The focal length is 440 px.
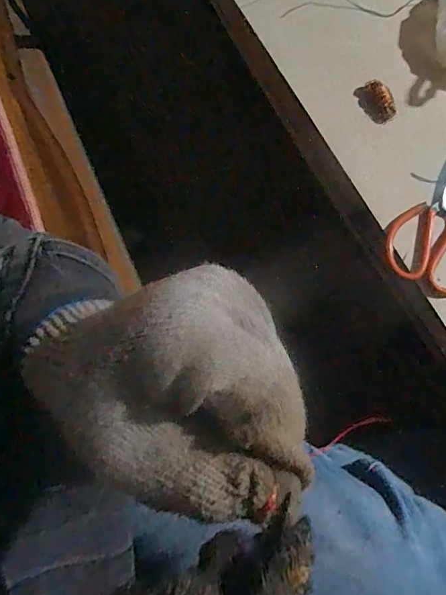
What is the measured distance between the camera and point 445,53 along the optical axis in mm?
481

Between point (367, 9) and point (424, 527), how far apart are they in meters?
0.623

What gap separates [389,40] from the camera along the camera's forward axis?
528mm

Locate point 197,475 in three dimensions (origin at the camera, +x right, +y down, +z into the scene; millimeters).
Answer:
(-6, 53, 152)

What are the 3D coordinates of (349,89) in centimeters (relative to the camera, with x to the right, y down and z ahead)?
(17.2, -28.2, 53.0)

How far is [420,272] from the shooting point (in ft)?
1.570

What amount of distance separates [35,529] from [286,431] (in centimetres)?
17.2

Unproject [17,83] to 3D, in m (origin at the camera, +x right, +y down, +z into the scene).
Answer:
(-0.338, -0.363, 0.725)

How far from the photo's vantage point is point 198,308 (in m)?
0.156

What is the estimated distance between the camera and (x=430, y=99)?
50.8 centimetres

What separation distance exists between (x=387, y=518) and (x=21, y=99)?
76.5 cm

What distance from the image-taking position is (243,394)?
146mm

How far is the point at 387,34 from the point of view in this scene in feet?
1.740

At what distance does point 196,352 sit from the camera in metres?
0.148

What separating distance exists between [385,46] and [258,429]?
586 mm

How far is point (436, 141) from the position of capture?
0.500 meters
